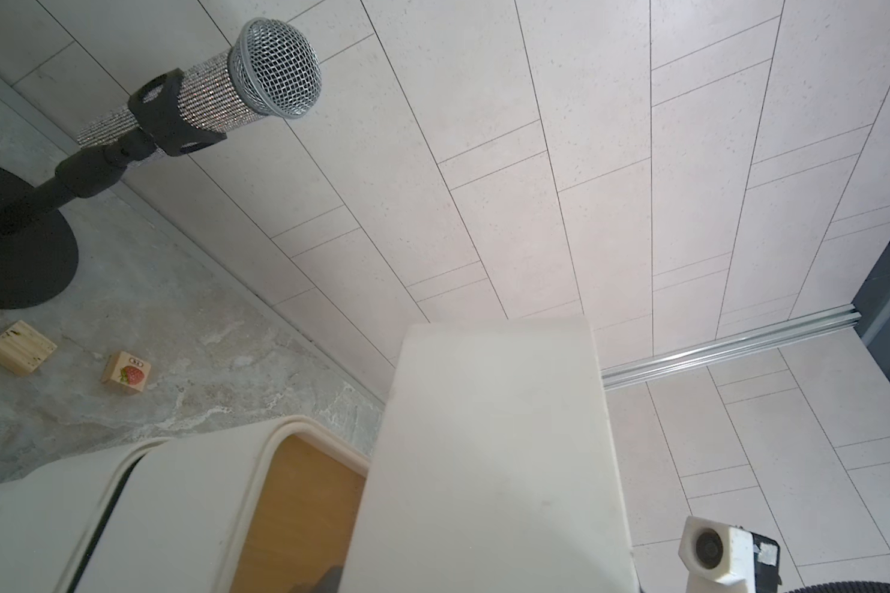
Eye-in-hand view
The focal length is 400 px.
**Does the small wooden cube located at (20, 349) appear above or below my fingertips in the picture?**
Above.

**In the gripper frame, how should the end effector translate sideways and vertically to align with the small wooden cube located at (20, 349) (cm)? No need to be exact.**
Left by 36 centimeters and down by 5 centimeters.

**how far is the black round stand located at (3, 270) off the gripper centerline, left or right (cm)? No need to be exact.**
Left by 37 centimeters.

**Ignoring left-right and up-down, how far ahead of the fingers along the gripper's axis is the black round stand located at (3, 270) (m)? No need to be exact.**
0.25 meters.

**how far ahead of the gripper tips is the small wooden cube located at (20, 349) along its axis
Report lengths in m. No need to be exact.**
0.22 meters.

